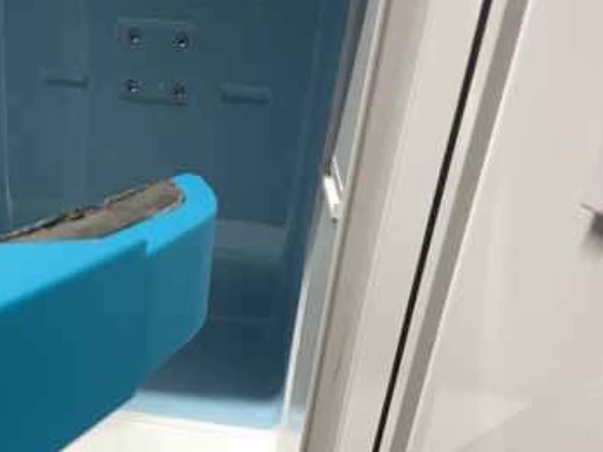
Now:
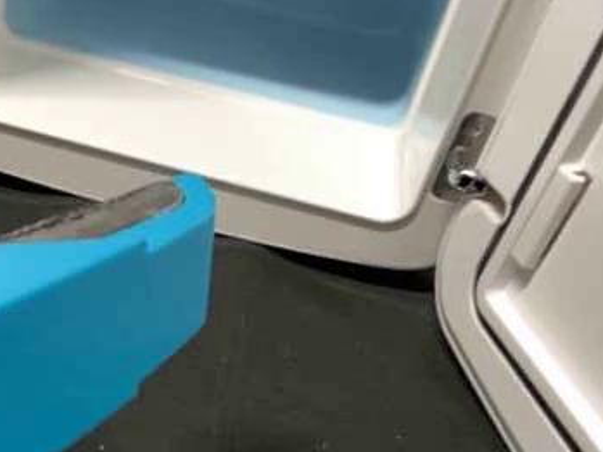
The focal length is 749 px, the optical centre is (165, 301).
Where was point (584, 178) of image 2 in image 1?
out of view
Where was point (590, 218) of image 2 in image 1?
out of view
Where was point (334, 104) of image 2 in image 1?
[221, 409]
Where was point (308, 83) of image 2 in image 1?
[198, 388]
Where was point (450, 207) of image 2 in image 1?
out of view
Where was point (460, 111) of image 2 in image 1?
out of view
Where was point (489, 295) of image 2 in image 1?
out of view
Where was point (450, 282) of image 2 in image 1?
out of view
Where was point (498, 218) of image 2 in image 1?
out of view
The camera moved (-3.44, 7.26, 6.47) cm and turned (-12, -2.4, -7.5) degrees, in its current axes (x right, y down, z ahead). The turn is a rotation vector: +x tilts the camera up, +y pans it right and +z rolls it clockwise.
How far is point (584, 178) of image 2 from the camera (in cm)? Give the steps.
In image 1: out of view, so can't triangulate
Depth by eye ≈ 22.2 cm
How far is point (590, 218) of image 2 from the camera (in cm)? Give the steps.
In image 1: out of view, so can't triangulate
Depth by eye ≈ 22.1 cm
